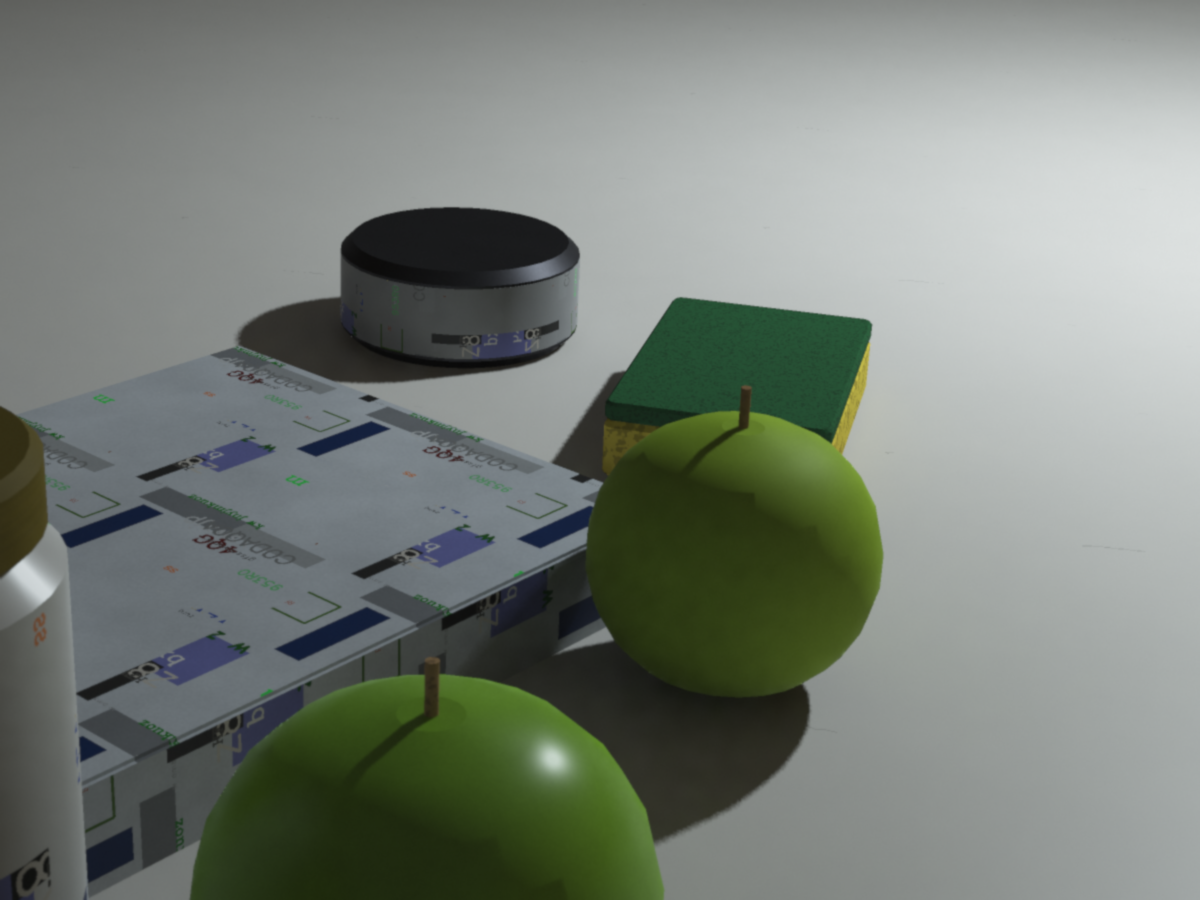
1. What's the as-the-crow-flies distance from the sponge @ (732, 354) to the can @ (459, 287)? Use centimetres. Answer in JSON.
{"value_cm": 9.9}
2. Find the difference in distance from the camera, the spot at pixel (587, 259) versus the can @ (459, 287). Use centimetres. Answer in JSON.
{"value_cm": 13.6}
3. distance from camera to the sponge @ (732, 354)? Use centimetres. Answer in JSON.
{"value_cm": 66.9}
4. Tell me the distance from the viewpoint to the spot at pixel (9, 620). Use centimetres. Answer in JSON.
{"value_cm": 30.5}
5. If I'm looking through this camera, how far away is the spot at pixel (324, 63)? Use centimetres. Answer in JSON.
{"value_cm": 114.2}
6. What distance is the spot at pixel (212, 343) from the camera at? Use centimetres. Answer in JSON.
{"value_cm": 72.9}
